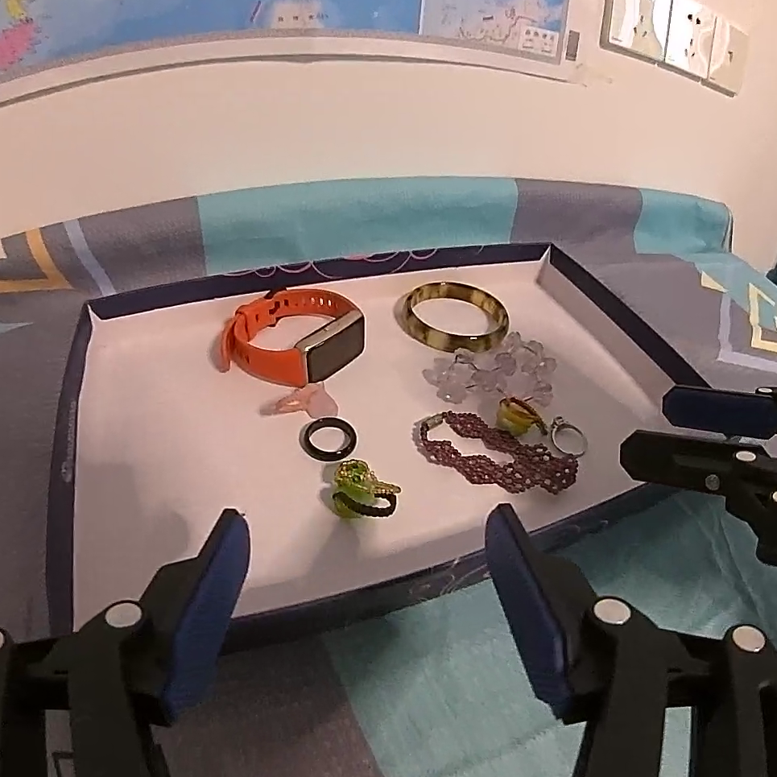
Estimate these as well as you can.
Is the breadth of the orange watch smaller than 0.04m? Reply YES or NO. NO.
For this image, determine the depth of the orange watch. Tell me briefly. Somewhere near 0.227m.
